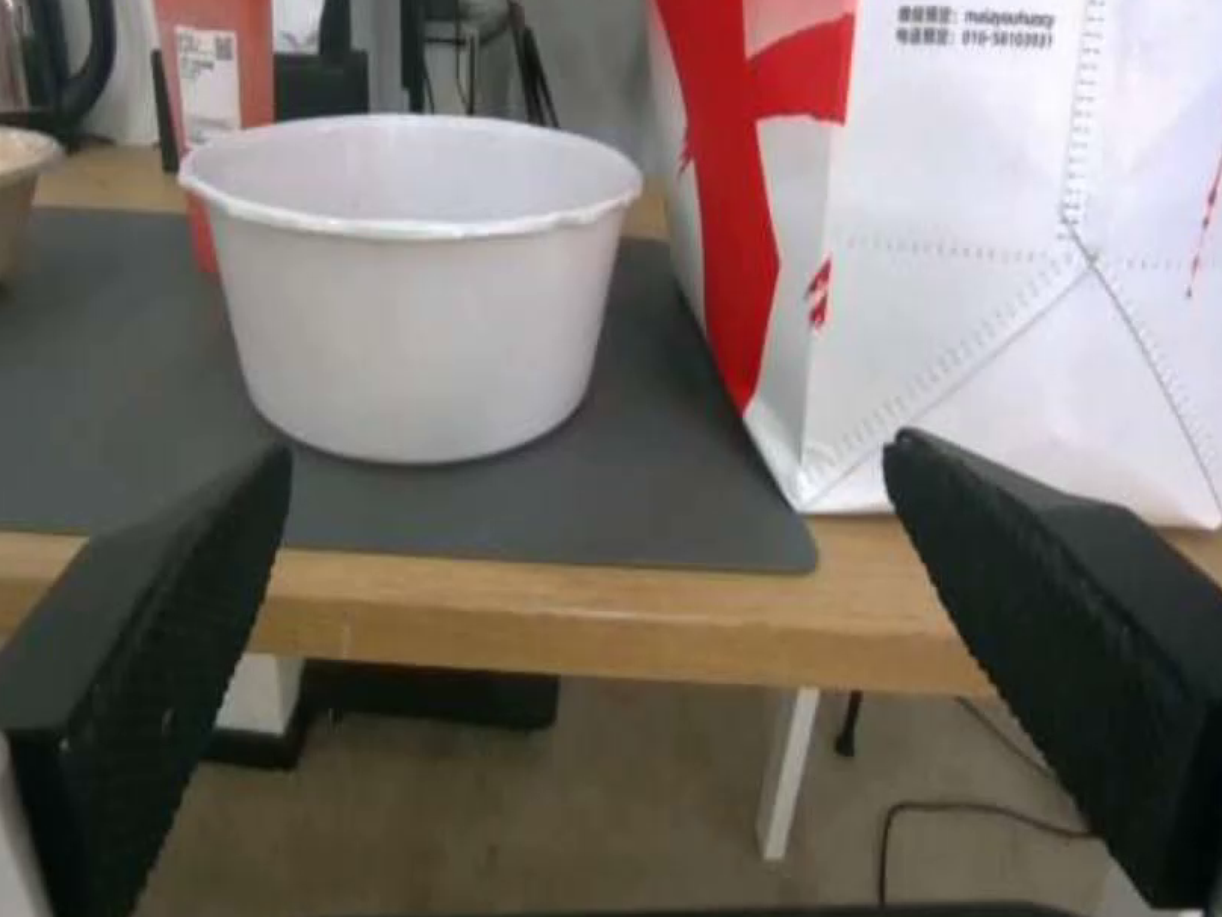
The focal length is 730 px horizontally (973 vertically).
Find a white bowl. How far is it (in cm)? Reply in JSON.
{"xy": [412, 277], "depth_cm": 29.7}
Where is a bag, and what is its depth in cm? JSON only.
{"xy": [1009, 170], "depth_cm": 29.1}
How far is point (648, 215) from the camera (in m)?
0.741
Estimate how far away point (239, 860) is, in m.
1.064
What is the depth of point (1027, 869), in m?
1.134
